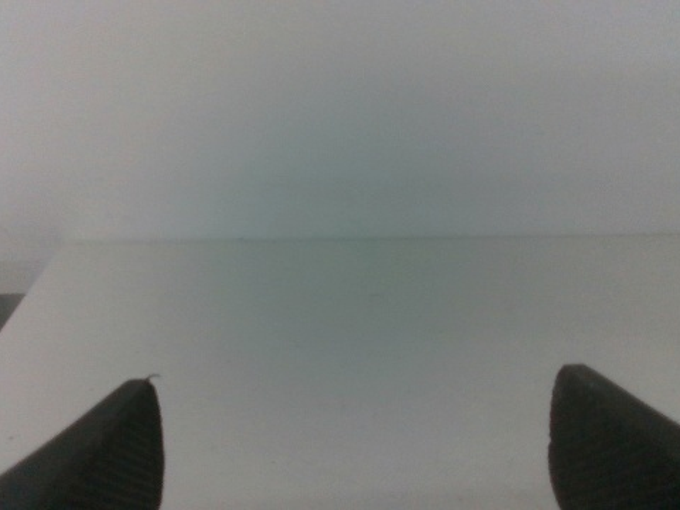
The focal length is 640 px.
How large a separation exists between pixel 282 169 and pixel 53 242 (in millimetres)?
237

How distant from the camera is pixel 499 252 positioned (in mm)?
635

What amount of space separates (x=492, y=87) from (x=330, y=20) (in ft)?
0.525

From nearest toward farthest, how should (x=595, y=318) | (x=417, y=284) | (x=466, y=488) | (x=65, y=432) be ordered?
(x=65, y=432) → (x=466, y=488) → (x=595, y=318) → (x=417, y=284)

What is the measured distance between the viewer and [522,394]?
0.435m

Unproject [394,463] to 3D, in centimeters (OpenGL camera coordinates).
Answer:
(3.2, -12.3, -37.6)

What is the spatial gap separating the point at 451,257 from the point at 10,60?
1.407ft

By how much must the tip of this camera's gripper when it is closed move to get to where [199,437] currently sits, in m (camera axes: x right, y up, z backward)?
(-0.090, -0.083, -0.275)

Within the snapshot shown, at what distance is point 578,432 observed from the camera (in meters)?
0.106

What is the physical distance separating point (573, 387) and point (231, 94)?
0.514 m

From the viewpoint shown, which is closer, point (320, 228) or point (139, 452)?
point (139, 452)

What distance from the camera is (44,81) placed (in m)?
0.558

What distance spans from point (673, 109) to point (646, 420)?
0.616m

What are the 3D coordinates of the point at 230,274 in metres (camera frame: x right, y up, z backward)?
(-0.100, -0.017, -0.585)

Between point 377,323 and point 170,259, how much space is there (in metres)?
0.220

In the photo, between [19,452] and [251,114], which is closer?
[19,452]

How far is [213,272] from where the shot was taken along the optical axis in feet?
1.927

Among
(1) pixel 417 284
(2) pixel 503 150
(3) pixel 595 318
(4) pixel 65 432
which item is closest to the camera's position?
(4) pixel 65 432

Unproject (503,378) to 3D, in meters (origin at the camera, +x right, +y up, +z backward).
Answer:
(0.115, -0.087, -0.449)

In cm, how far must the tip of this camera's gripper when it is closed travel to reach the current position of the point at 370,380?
33.3

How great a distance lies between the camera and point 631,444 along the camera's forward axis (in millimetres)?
90

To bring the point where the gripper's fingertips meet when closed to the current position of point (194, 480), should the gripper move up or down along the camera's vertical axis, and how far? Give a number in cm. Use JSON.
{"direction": "down", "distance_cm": 9.8}

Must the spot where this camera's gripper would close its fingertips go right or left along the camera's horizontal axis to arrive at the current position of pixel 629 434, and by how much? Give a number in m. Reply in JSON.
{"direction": "right", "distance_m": 0.037}

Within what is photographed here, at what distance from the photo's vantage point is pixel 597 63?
59.1 centimetres

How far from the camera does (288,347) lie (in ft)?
1.574

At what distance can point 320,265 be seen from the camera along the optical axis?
0.602 meters
